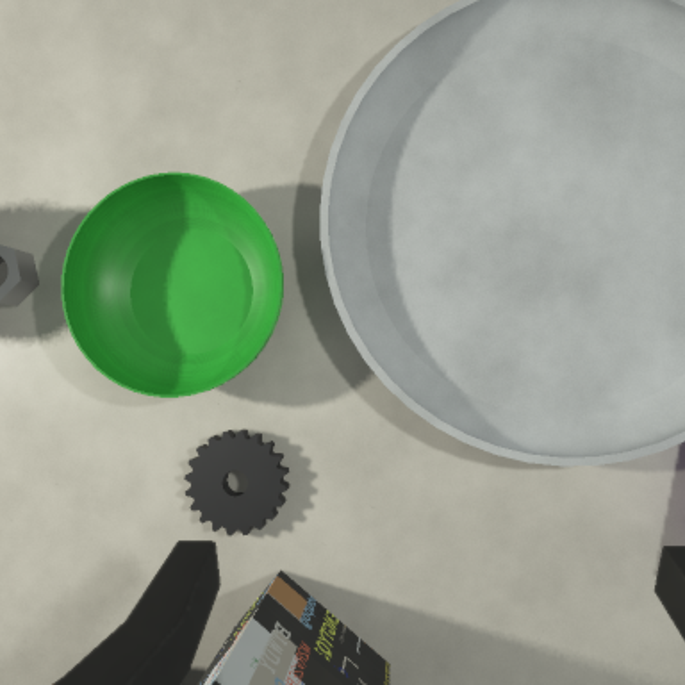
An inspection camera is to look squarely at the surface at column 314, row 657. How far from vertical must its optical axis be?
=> 90 degrees
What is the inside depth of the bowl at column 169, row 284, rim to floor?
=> 3.0 centimetres
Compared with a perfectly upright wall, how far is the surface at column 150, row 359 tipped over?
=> 56 degrees
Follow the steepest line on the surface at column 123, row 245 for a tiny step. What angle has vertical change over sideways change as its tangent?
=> 36 degrees
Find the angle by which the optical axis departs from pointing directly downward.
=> 6 degrees
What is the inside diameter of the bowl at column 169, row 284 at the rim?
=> 11.4 centimetres
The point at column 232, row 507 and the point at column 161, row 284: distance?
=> 13.1 centimetres
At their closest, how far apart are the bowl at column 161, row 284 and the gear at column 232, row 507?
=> 2.8 centimetres
